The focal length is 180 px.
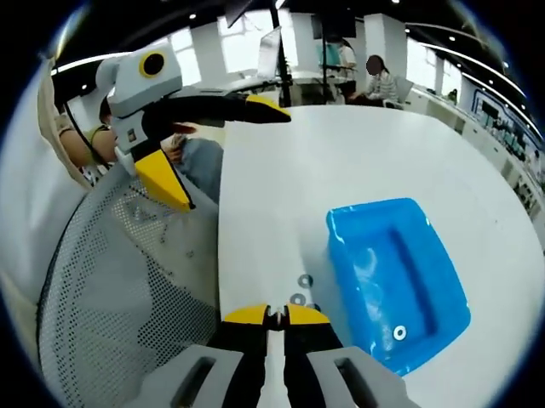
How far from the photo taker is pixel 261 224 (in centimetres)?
24.0

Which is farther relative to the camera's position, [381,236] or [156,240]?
[381,236]

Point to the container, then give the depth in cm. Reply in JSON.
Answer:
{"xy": [349, 281], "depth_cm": 14.0}

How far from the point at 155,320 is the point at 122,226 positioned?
11.0 centimetres

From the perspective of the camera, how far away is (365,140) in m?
0.37

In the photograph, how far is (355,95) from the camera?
1635 mm

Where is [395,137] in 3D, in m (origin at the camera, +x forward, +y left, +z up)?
(0.390, -0.345, 0.234)

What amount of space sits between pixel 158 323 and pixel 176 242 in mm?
103

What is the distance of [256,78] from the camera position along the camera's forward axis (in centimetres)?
64.9

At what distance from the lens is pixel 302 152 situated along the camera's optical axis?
350 mm

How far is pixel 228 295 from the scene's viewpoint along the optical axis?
0.18 metres

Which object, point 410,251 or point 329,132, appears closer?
point 410,251

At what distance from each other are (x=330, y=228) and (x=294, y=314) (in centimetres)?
9.6

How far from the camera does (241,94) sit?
145mm

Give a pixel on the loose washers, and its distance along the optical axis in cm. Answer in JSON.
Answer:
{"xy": [297, 297], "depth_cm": 17.2}

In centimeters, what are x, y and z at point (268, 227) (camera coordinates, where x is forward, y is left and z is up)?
(23.6, 0.8, -1.1)

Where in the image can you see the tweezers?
(271, 319)

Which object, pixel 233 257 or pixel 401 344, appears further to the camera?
pixel 233 257

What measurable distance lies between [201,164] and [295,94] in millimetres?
2162

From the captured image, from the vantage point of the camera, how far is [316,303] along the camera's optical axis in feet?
0.55
